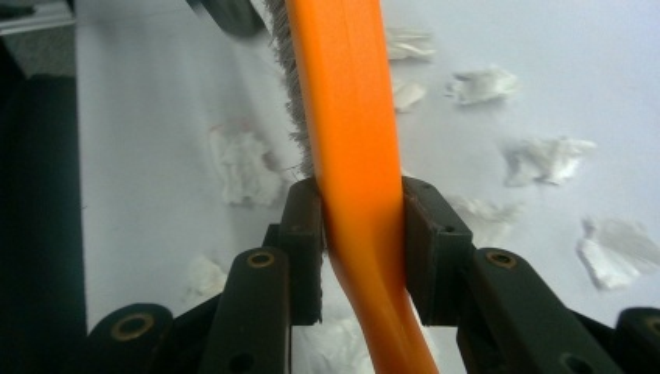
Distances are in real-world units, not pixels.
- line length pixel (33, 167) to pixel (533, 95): 14.0 inches
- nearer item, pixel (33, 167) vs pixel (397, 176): pixel (397, 176)
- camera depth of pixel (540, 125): 9.7 inches
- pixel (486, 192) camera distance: 8.8 inches
